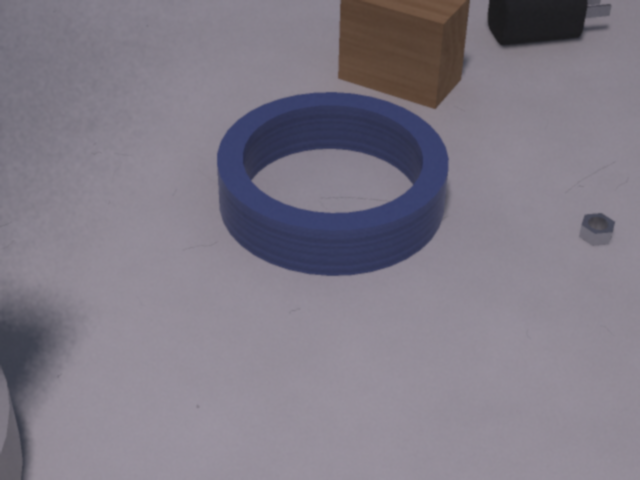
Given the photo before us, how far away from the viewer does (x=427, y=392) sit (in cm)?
41.3

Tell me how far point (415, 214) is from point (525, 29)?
7.00 inches

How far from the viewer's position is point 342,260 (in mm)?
454

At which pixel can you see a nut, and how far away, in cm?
(596, 229), 47.3 cm

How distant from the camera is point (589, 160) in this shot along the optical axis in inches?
20.53

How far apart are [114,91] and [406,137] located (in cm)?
15.4

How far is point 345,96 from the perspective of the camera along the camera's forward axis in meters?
0.52

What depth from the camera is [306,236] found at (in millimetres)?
447

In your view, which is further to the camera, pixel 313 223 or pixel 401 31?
pixel 401 31

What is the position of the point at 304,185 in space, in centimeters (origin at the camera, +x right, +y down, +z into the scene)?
(-0.7, -2.4, 50.4)

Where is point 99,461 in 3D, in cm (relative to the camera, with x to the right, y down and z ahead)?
(-7.5, 7.5, 38.7)

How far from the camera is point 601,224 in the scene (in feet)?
1.58

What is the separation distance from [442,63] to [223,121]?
10.7 cm

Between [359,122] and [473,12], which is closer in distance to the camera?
[359,122]

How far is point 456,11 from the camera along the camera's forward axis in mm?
531

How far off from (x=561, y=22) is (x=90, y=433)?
13.12 inches

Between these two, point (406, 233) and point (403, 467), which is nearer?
point (403, 467)

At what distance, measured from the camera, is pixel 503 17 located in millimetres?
584
